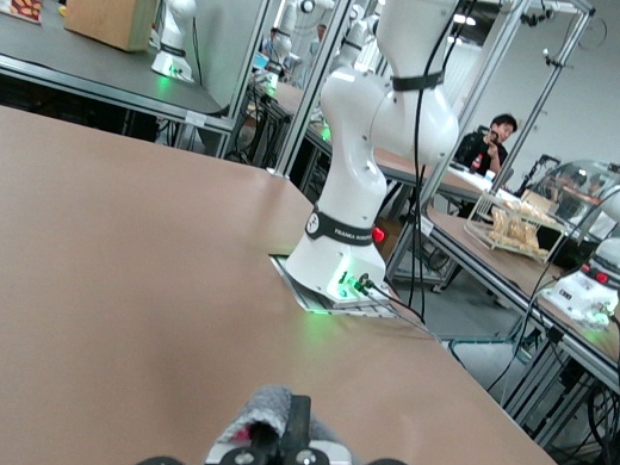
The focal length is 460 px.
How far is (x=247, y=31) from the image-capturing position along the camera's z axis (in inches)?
77.19

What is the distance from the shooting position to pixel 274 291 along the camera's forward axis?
2.670ft

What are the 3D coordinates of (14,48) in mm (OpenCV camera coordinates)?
(-1056, -659, 1673)

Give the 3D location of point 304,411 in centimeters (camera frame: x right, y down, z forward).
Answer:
(-0.2, 5.8, 14.7)

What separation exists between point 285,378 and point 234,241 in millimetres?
388

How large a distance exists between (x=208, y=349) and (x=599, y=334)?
122.3 cm

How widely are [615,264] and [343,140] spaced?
3.374 feet

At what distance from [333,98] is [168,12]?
1.805 meters

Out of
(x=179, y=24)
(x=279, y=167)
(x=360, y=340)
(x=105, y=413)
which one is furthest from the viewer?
(x=179, y=24)

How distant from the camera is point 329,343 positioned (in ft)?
2.385

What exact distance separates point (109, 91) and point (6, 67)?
31.7 centimetres

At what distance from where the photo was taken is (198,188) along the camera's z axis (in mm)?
1133

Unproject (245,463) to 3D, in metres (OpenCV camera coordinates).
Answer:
(-0.016, 0.058, 0.114)

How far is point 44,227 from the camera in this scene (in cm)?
72.5

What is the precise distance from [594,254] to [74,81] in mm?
1833

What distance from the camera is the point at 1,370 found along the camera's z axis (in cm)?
46.1

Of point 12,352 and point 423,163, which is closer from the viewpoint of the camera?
point 12,352

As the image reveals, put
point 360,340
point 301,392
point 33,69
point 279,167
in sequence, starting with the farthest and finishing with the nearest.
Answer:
point 33,69
point 279,167
point 360,340
point 301,392

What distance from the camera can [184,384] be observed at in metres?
0.535

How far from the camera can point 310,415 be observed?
148 millimetres

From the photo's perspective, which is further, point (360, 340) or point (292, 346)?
point (360, 340)

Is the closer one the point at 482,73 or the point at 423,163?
the point at 423,163

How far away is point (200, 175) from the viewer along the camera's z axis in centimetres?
122.0
